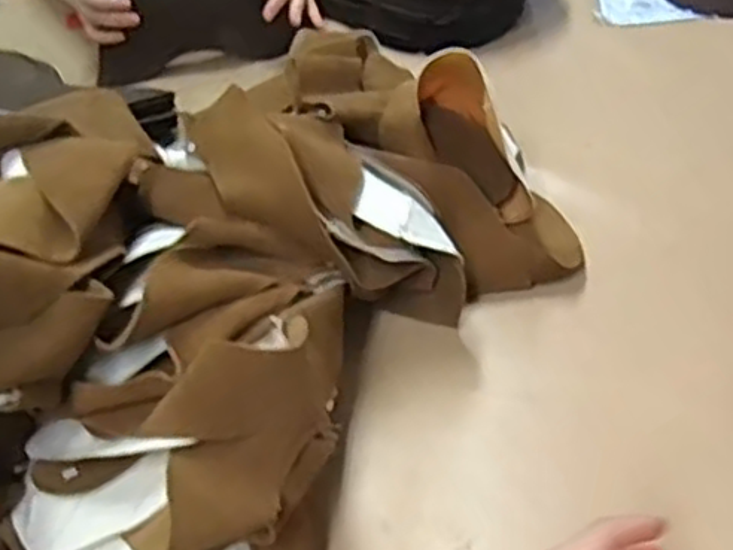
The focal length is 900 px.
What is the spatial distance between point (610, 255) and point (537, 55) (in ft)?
0.937

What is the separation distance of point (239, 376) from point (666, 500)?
0.272 m

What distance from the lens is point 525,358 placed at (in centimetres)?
64.7

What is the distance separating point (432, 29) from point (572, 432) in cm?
51.8

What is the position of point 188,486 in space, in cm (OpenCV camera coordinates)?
(-9.2, 11.1, 48.3)

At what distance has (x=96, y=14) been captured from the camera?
0.983 meters

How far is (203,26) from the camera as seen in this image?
991mm

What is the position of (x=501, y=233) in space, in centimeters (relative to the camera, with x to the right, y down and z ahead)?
(10.6, -3.3, 69.8)

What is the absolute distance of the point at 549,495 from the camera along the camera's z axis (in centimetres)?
56.3

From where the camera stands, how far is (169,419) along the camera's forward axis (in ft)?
1.697

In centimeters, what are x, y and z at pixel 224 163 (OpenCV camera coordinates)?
(-9.4, -7.5, 61.3)

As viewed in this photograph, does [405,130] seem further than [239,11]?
No

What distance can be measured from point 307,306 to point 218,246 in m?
0.069

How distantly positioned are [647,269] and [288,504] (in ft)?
1.142

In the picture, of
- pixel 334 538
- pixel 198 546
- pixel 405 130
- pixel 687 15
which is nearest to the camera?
pixel 198 546

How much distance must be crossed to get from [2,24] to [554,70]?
26.99 inches

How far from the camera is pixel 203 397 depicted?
50.4 cm

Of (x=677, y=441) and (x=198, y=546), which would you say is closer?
(x=198, y=546)

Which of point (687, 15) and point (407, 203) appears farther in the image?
point (687, 15)

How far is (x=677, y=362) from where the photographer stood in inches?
24.43

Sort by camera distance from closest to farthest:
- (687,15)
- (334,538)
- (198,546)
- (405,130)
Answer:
(198,546), (334,538), (405,130), (687,15)

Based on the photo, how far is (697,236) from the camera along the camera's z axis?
71.6 cm

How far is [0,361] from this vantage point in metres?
0.503
